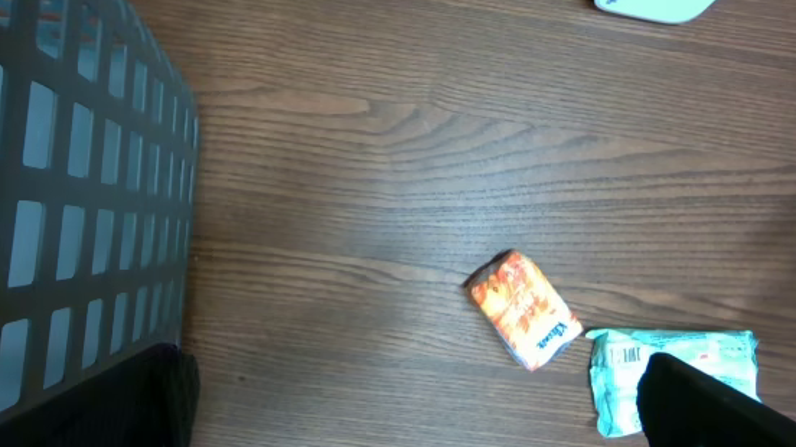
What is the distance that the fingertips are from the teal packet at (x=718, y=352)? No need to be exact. ~14 inches.
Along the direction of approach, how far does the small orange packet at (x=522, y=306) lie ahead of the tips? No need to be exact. ~8 inches.
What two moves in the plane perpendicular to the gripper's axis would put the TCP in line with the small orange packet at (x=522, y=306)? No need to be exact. Right by 3 inches; down by 6 inches.
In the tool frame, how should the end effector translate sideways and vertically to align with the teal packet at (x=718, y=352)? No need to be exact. Right by 9 inches; down by 7 inches.
